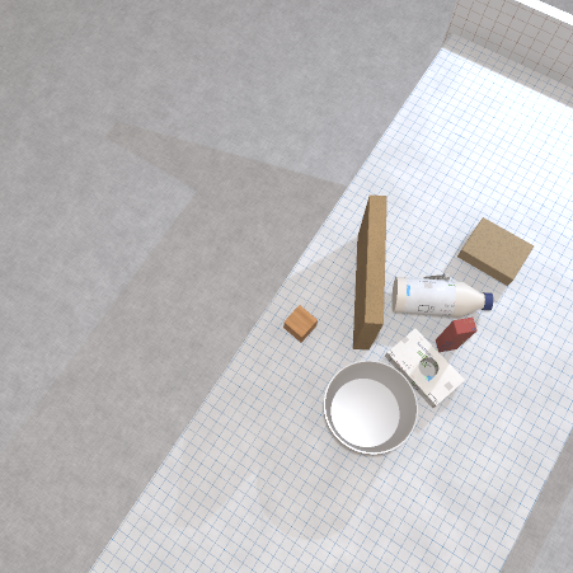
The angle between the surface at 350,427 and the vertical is 90 deg.
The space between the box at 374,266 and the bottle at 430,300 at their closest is 4 centimetres.
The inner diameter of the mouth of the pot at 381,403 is 14 centimetres.
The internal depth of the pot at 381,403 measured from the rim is 7 centimetres.
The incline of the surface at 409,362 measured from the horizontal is 1 deg.
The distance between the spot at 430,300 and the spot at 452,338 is 9 centimetres.
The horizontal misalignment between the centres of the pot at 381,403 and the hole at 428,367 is 12 centimetres.
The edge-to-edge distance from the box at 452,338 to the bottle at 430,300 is 3 centimetres.
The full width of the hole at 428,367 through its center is 3 centimetres.
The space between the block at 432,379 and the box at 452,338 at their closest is 1 centimetre.
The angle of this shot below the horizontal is 71 deg.
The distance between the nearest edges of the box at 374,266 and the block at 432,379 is 3 centimetres.
